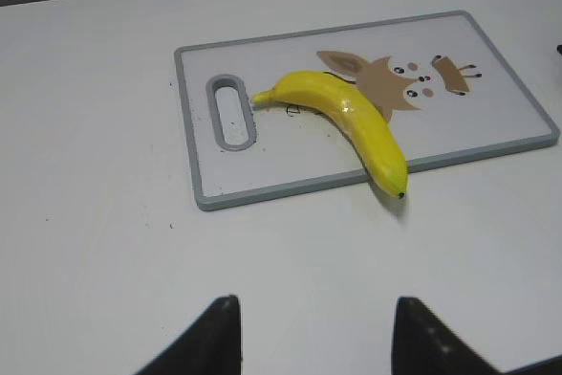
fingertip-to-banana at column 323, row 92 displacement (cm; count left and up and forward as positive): (-1, 1, 38)
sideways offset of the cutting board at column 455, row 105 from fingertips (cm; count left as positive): -15
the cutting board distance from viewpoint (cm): 50
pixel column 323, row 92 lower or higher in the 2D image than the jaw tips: higher
